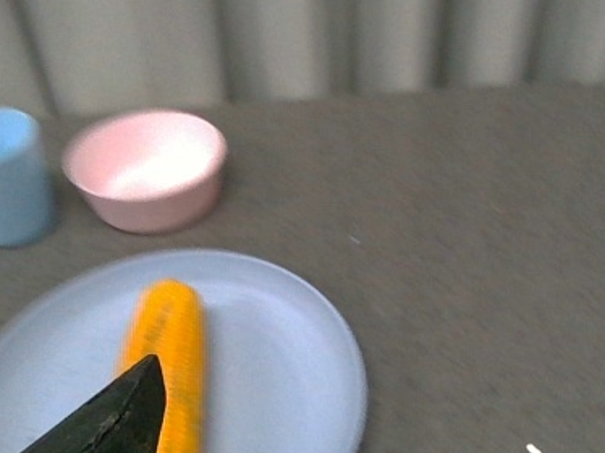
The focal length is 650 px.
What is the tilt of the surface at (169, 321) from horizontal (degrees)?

about 15 deg

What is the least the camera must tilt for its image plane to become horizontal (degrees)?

about 50 deg

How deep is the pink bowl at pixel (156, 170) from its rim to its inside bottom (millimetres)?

about 43 mm

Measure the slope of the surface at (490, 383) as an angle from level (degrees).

about 0 deg

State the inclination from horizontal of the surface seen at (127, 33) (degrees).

about 85 deg

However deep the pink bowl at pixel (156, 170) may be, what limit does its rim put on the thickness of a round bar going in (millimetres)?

about 118 mm

